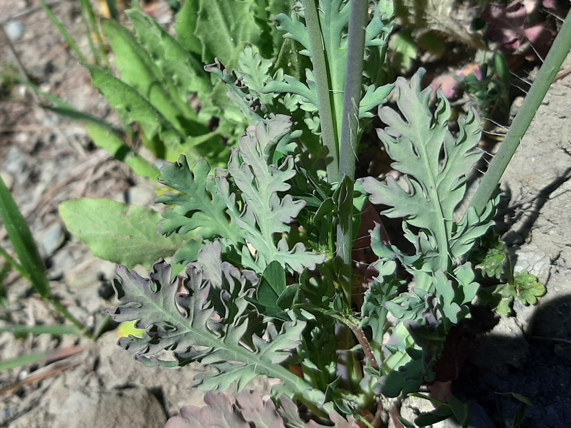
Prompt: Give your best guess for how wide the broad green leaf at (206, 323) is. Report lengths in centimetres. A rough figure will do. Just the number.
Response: 4

